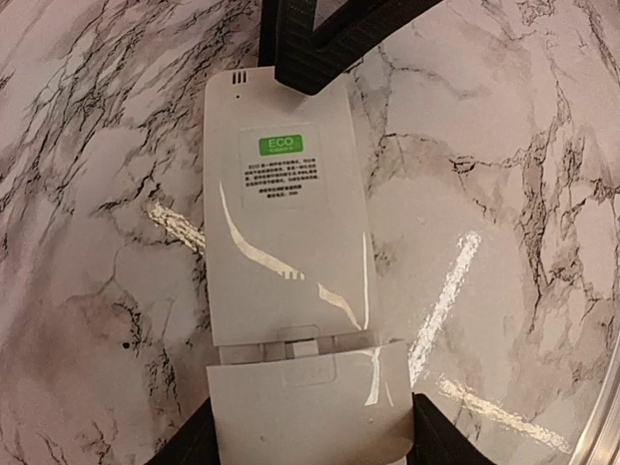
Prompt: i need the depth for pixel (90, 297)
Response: Around 4.5 in.

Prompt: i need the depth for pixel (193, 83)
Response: Around 5.5 in.

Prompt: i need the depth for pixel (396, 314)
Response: Around 4.7 in.

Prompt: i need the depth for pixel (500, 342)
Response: Around 4.7 in.

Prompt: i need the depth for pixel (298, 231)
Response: Around 4.2 in.

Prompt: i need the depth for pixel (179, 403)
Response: Around 4.2 in.

